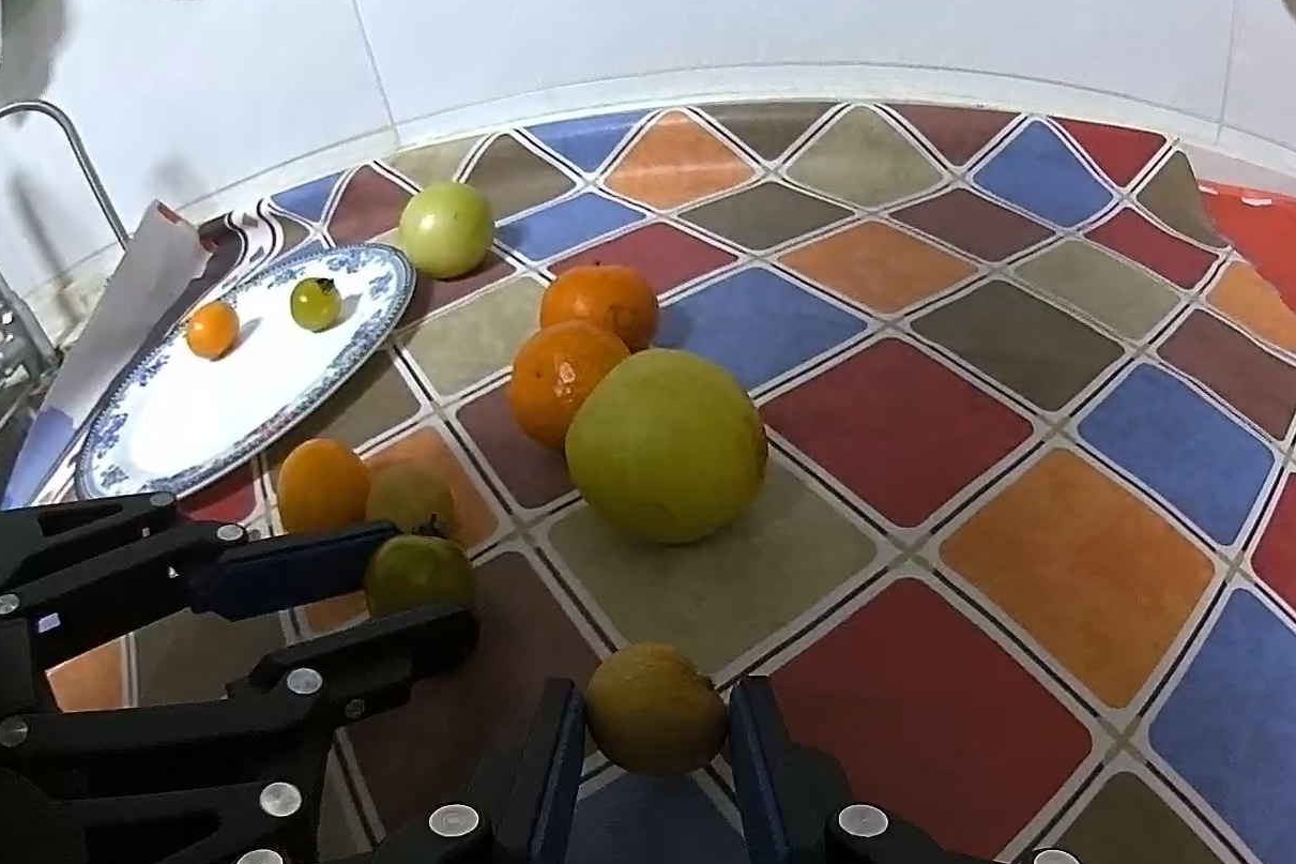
Operator: Judging by the image, how wide do you think the large green fruit at <667, 441> is? Tell me briefly.
Robot: About 4.7cm across.
Operator: What's the distance from my viewpoint to the large green fruit at <667, 441>? Tell me briefly.
Robot: It's roughly 15.2cm from the lens.
Operator: Any idea how far the blue-patterned white plate at <173, 422> is from the small orange fruit at <560, 363>? Tell me briefly.
Robot: I'd say 24.5cm.
Operator: The small orange fruit at <560, 363> and the blue-patterned white plate: which one is nearer to the camera? Tell me briefly.
Robot: The small orange fruit is closer.
